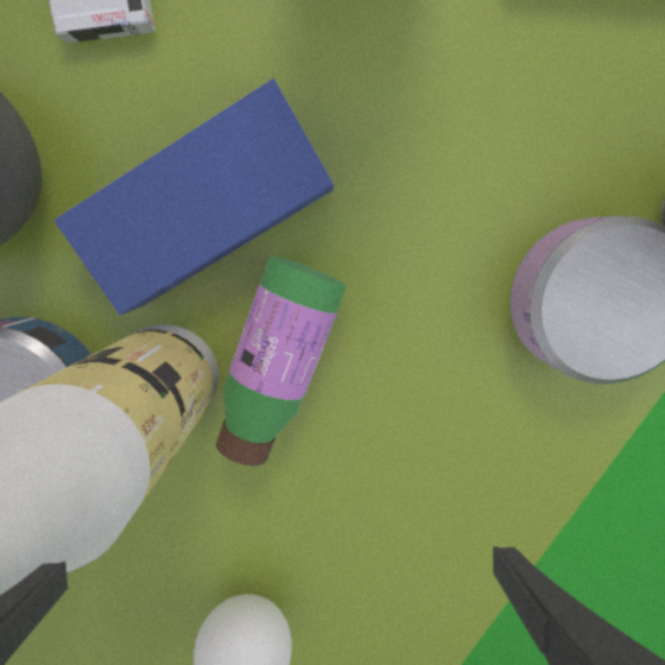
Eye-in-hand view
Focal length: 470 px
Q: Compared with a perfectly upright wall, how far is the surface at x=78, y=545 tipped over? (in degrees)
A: 24
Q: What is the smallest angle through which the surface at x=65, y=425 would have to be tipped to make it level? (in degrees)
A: 65
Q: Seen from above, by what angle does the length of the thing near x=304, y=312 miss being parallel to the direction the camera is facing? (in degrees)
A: 24
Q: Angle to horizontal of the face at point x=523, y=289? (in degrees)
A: 90
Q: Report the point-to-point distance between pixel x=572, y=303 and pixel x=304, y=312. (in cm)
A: 13.2
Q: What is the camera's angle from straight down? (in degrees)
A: 12
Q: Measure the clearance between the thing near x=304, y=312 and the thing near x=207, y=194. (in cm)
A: 1.3
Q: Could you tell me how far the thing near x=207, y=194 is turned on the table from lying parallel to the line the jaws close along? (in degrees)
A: 29
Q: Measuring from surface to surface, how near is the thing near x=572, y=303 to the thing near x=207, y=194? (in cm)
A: 11.0
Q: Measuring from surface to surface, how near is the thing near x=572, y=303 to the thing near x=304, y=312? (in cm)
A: 9.2
